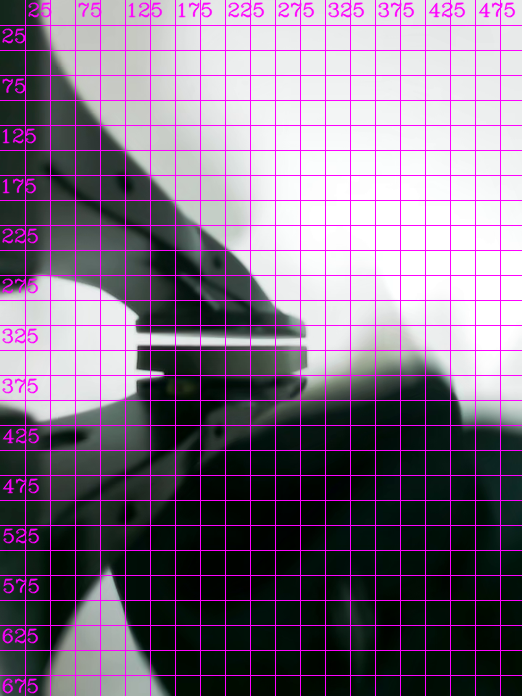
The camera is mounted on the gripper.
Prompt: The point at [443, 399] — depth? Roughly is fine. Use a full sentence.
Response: The point at [443, 399] appears at a camera distance of 0.21 m.

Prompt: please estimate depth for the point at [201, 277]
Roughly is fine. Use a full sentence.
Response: In this image, the depth of the point at [201, 277] is roughly 0.08 m.

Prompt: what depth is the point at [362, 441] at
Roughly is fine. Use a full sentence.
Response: The estimated depth of the point at [362, 441] from the camera is 0.20 m.

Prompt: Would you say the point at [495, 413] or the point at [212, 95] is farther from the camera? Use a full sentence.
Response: Comparing the point at [212, 95] and the point at [495, 413], the more distant object is the point at [495, 413].

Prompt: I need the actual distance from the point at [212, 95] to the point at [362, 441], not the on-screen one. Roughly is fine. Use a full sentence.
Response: The actual distance between the point at [212, 95] and the point at [362, 441] is close to 0.18 m.

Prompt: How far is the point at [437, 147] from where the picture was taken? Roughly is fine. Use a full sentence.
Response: The point at [437, 147] lies at roughly 0.20 m from the camera.

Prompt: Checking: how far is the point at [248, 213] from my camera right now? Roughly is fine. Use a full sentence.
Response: By my estimate, the point at [248, 213] is 0.19 m from the camera.

